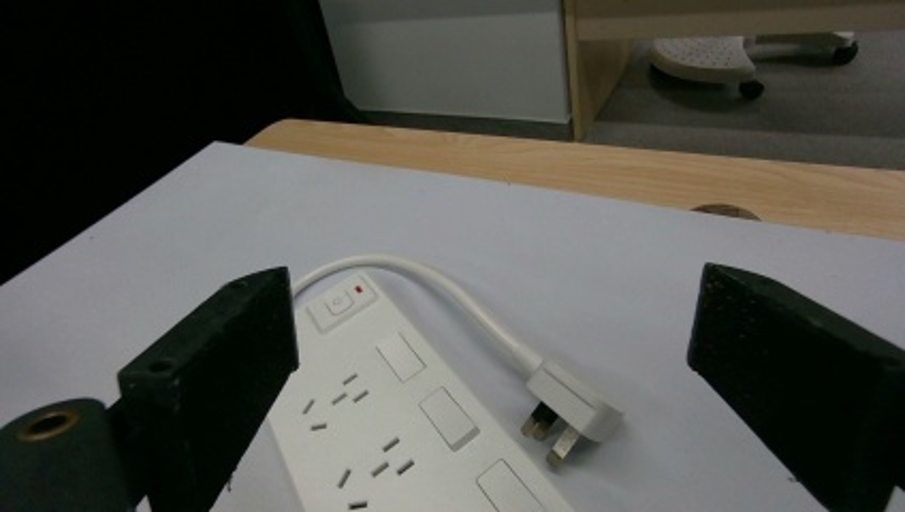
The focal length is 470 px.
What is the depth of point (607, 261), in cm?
28.3
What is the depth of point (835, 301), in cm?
22.9
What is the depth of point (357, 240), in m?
0.356
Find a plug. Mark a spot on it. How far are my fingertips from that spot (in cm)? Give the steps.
Where the fingertips would meet: pixel (488, 282), depth: about 11.2 cm
Plug: pixel (573, 402), depth: about 18.7 cm
Ahead = object depth - fingertip depth = 18.7 - 11.2 = 7.5 cm
Right of the fingertips: about 4.0 cm
Down from the fingertips: about 5.3 cm
Total distance = sqrt(ahead^2 + right^2 + down^2) = sqrt(7.5^2 + 4.0^2 + 5.3^2) = 10.0 cm
